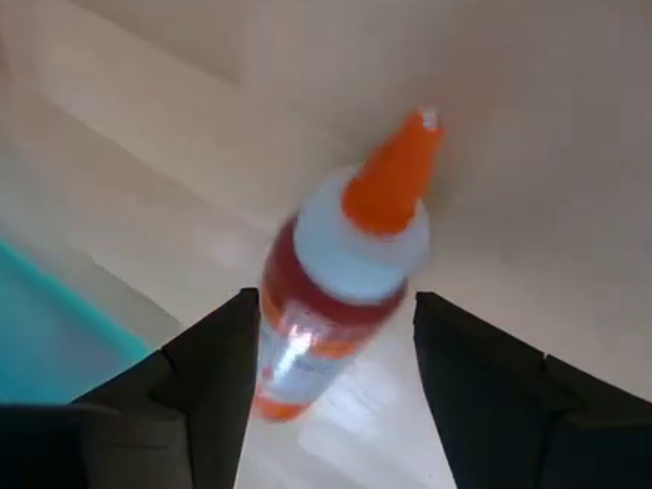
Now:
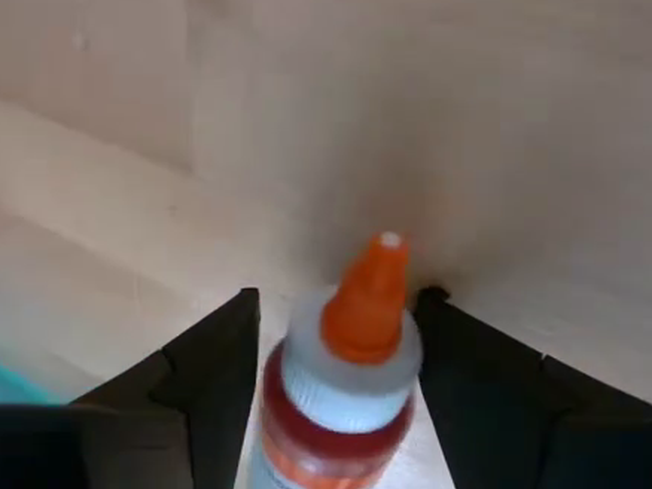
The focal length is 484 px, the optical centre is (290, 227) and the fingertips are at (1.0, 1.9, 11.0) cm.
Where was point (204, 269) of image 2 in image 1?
[235, 182]
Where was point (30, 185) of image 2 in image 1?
[80, 83]
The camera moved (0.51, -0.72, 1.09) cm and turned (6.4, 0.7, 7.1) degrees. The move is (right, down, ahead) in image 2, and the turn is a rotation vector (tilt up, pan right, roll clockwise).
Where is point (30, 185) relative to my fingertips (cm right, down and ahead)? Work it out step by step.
Same point in image 1: (80, 83)
Lens distortion: small
Corrected for the turn = (80, 83) rotated by (-6.4, -0.7, -7.1) degrees = (65, 166)
Shift in x = 65 − 30 = 35 px
Pixels from centre = 65 − 290 = -225 px
Depth = (focal length × move right − pixels from centre × move ahead) / shift = (484 × 0.51 − (-225) × 1.09) / 35 = (246.84 − (-245.25)) / 35 = 492.09 / 35 = 14.1 cm
Right of the camera = (x − centre x) × depth / focal length = (30 − 290) × 14.1 / 484 = -7.6 cm
Down from the camera = (y − centre y) × depth / focal length = (185 − 227) × 14.1 / 484 = -1.2 cm
Offset = (right, down, depth) − fingertips = (-7.6, -1.2, 14.1) − (1.0, 1.9, 11.0) = (-8.6, -3.1, 3.1) cm
Would the fingertips close on that exact spot? no
